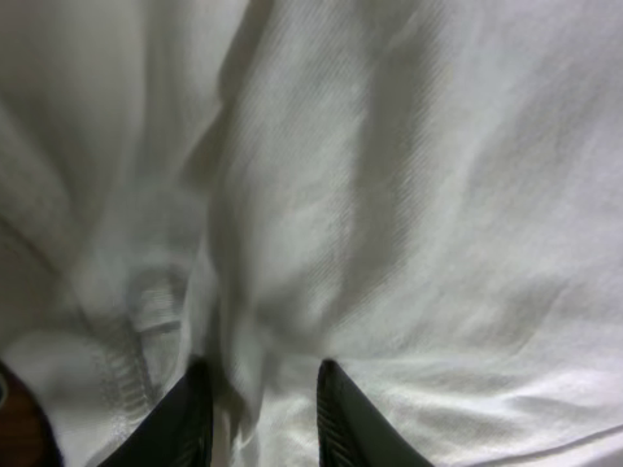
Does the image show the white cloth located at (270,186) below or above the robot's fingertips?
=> Above.
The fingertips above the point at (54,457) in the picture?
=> Yep.
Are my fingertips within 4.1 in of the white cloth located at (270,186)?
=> Yep.
